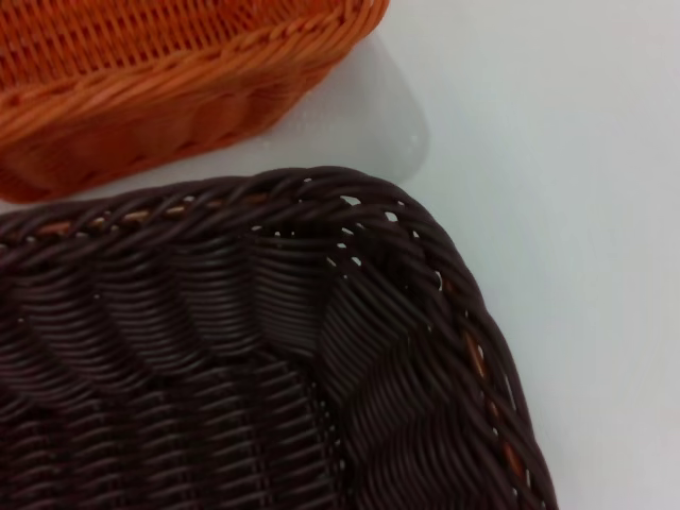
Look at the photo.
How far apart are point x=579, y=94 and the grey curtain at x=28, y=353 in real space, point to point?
no grey curtain in this image
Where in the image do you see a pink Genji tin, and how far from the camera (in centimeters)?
no pink Genji tin in this image
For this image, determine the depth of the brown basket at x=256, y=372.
23.9 cm
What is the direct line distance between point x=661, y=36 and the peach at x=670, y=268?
can't see any peach
